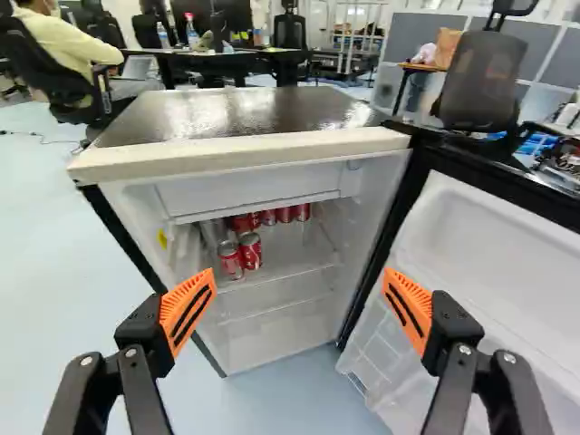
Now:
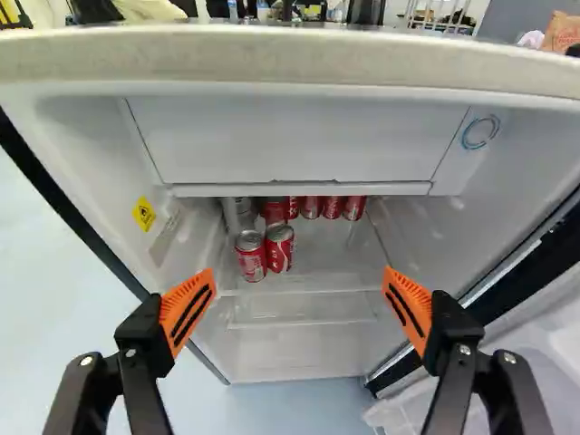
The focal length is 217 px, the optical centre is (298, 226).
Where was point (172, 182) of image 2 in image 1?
[174, 215]
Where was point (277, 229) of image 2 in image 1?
[247, 237]
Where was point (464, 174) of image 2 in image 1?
[355, 183]
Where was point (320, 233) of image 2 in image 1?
[280, 234]
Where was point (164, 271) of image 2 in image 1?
[177, 277]
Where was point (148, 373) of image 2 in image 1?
on the gripper
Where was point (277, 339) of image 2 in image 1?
[260, 329]
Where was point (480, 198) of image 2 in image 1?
[366, 196]
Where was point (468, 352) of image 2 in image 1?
on the gripper
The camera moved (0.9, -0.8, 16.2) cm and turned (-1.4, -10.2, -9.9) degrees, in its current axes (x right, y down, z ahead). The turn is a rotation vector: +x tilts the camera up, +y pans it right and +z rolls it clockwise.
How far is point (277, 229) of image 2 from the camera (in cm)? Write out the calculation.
Match in image 1: (247, 237)
Lens distortion: small
Without the rotation = (247, 237) rotated by (1.4, 10.2, 9.9) degrees = (286, 226)
Shift in x = 286 - 277 = 9 px, too small to triangulate
Estimated depth ≈ 43.3 cm
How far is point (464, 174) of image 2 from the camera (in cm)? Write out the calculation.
Match in image 1: (355, 183)
Lens distortion: small
Without the rotation = (355, 183) rotated by (1.4, 10.2, 9.9) degrees = (407, 189)
Shift in x = 407 - 464 = -57 px
Pixels from centre = 407 - 298 = 109 px
Depth = (focal length · move right - pixels from centre · move ahead) / shift = (217 · 0.9 - 109 · 16.2) / (-57) = (195.3 - 1765.8) / (-57) = -1570.5 / (-57) = 27.6 cm
